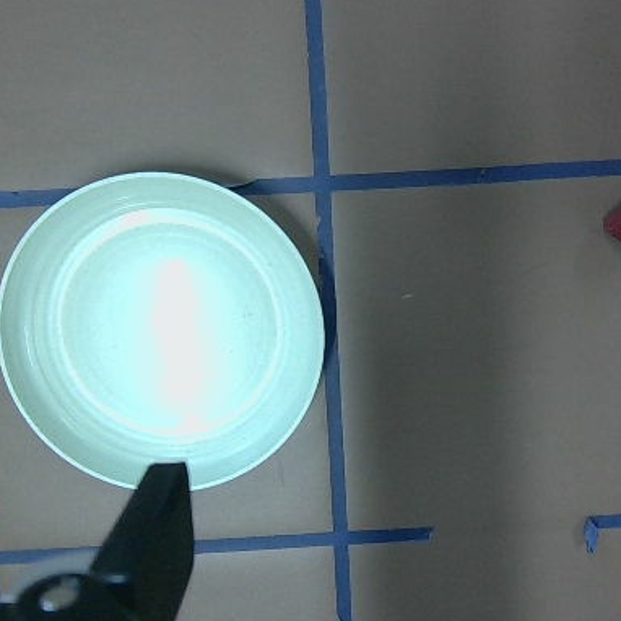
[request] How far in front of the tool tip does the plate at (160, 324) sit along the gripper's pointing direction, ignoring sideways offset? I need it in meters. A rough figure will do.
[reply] 0.31
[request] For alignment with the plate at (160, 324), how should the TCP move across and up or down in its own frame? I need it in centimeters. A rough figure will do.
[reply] left: 15 and down: 4
